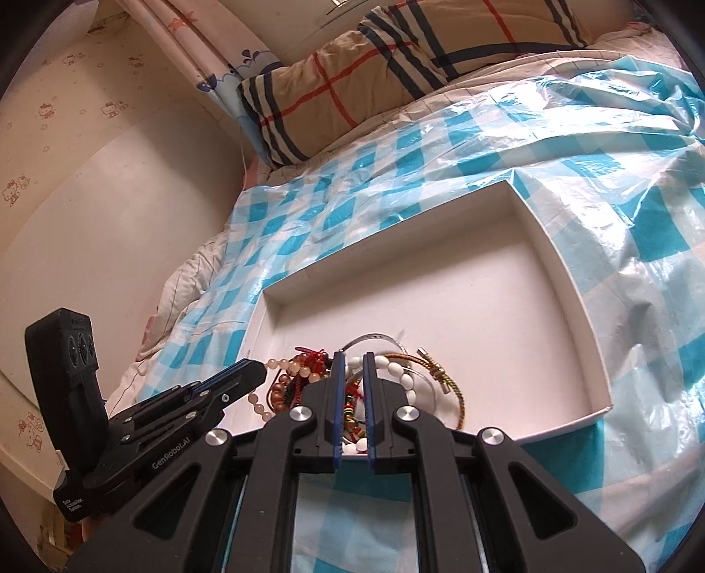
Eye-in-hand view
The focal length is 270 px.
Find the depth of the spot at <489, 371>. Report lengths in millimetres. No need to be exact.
146 mm
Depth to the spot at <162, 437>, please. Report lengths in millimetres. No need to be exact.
93 mm
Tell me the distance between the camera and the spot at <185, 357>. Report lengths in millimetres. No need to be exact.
420 mm
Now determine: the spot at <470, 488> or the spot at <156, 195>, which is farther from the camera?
the spot at <156, 195>
